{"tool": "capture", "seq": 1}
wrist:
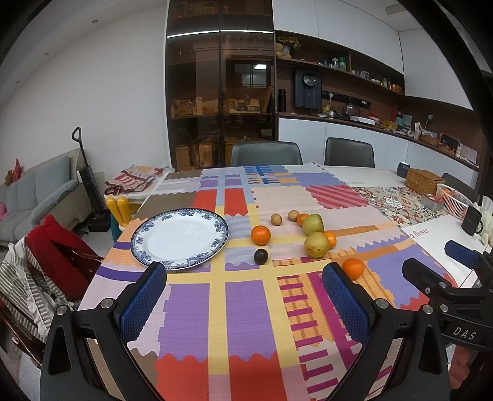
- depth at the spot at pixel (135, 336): 2.4 inches.
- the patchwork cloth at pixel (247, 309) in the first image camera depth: 9.8 inches.
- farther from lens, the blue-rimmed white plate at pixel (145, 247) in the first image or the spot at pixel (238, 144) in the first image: The spot at pixel (238, 144) in the first image.
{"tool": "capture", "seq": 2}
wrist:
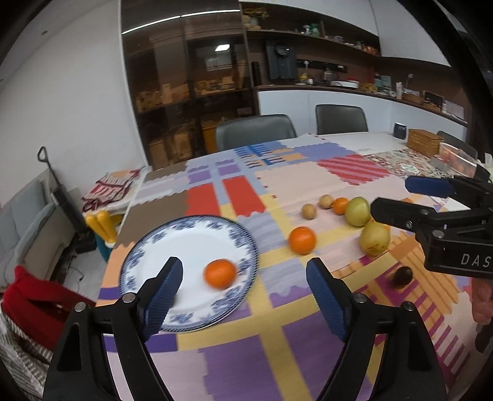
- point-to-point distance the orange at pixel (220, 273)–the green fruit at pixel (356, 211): 8.9 inches.
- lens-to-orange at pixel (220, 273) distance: 8.4 inches.
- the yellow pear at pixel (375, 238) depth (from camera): 8.3 inches.
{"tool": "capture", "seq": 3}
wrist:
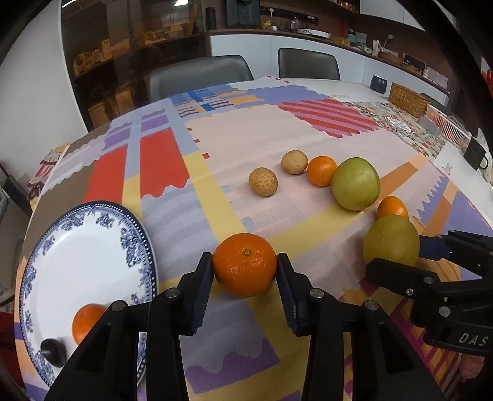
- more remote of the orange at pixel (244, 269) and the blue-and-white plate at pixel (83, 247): The blue-and-white plate.
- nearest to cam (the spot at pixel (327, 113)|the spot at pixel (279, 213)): The spot at pixel (279, 213).
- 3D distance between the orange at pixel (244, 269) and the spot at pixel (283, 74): 36.4 inches.
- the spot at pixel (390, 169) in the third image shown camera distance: 8.3 inches.
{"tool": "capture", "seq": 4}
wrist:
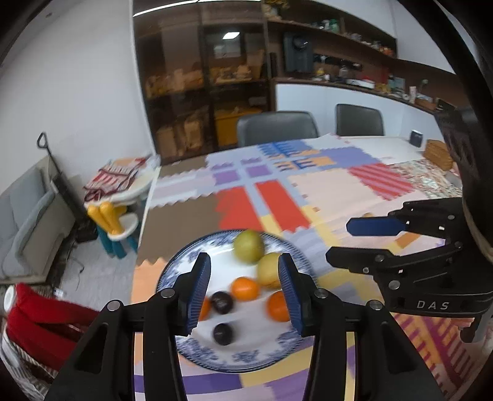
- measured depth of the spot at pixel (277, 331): 7.3 inches.
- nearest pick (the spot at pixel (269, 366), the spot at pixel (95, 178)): The spot at pixel (269, 366).
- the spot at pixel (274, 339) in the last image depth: 7.0 inches.
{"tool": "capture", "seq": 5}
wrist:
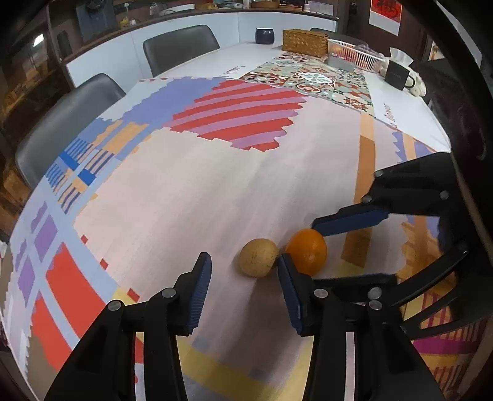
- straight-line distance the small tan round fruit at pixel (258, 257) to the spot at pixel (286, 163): 4.5 inches.
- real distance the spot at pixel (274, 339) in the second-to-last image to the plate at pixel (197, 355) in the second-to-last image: 3.5 inches.
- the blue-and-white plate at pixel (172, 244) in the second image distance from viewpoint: 12.0 inches.
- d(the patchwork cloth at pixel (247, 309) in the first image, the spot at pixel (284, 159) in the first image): 31.9 inches.
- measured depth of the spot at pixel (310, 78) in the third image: 28.7 inches.
